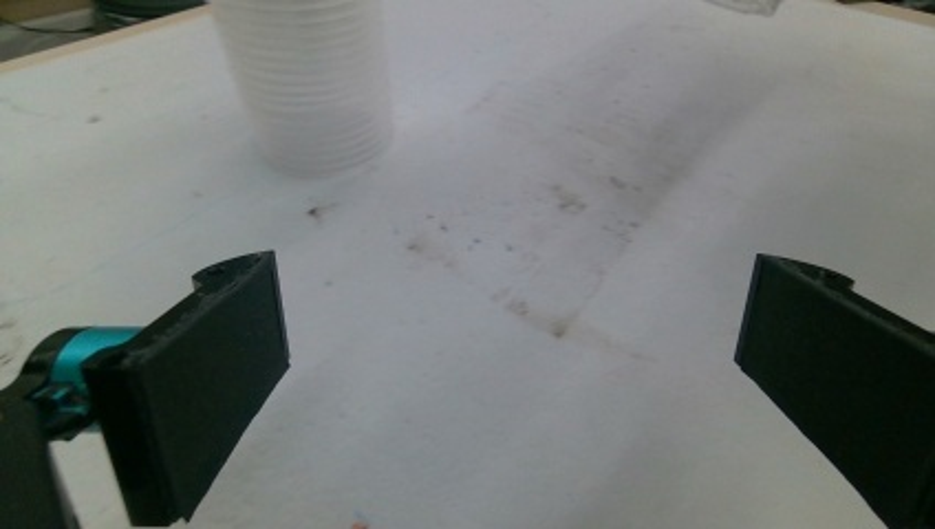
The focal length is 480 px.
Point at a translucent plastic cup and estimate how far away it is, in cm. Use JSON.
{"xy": [303, 45], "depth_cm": 18.8}
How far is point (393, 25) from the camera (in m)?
0.368
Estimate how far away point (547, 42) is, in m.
0.355
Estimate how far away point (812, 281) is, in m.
0.082
